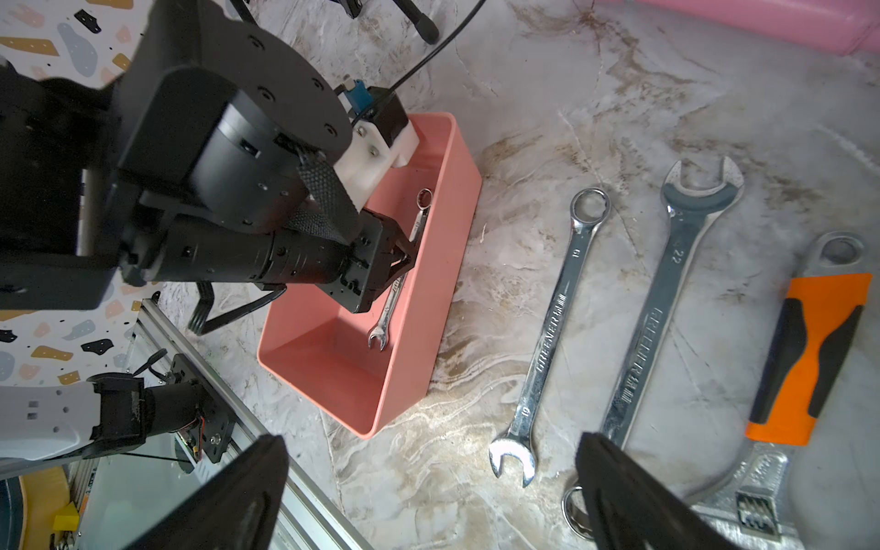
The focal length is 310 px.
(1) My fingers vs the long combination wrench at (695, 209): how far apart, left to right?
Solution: 17.7 centimetres to the right.
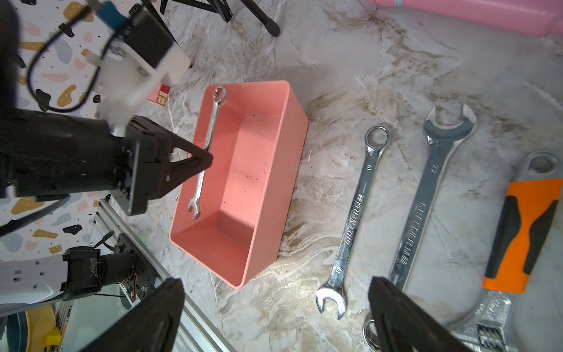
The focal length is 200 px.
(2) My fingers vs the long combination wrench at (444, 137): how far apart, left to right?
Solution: 17.6 centimetres to the right.
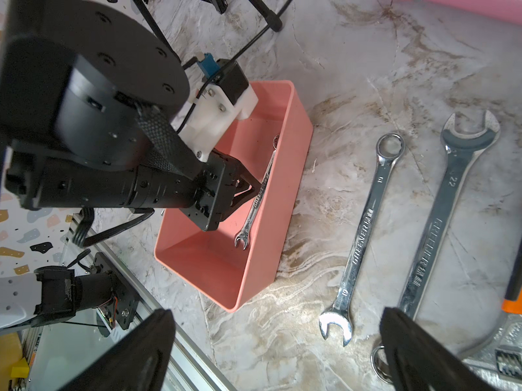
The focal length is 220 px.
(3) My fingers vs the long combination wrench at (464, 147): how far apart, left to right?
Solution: 17.7 centimetres to the right.
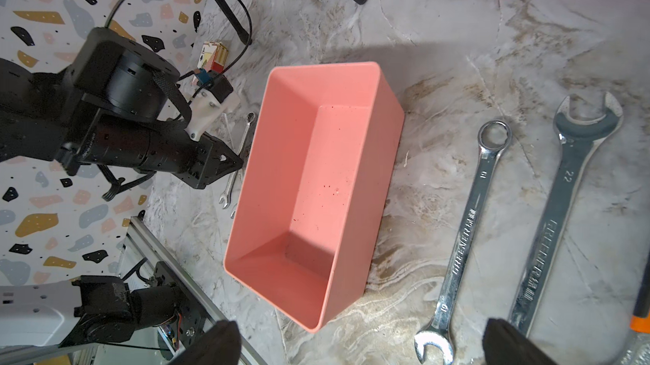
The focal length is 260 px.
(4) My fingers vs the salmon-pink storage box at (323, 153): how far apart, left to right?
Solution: 5.7 centimetres to the left.
